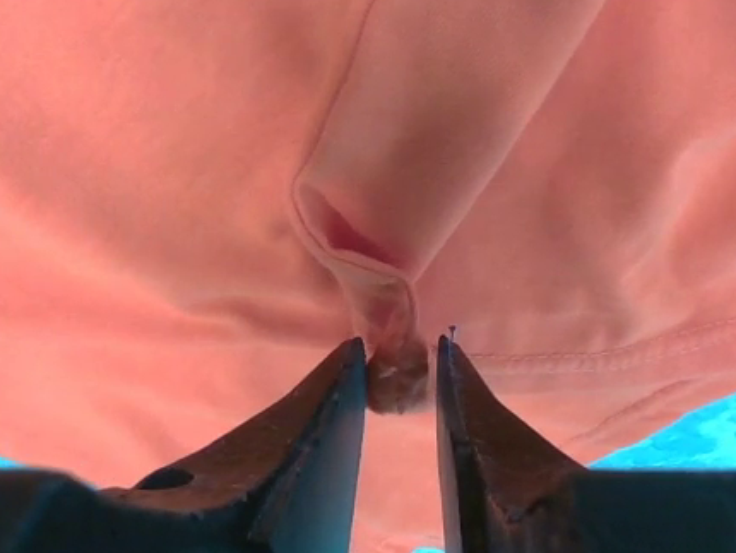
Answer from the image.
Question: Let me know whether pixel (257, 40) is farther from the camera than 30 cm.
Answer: No.

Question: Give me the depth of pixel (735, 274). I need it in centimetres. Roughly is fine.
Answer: 17

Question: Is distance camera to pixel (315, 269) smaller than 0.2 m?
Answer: Yes.

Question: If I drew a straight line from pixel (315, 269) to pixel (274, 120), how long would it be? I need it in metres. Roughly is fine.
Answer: 0.04

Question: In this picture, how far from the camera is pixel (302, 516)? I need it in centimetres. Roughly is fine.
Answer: 9

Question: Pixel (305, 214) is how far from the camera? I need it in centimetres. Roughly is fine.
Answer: 14

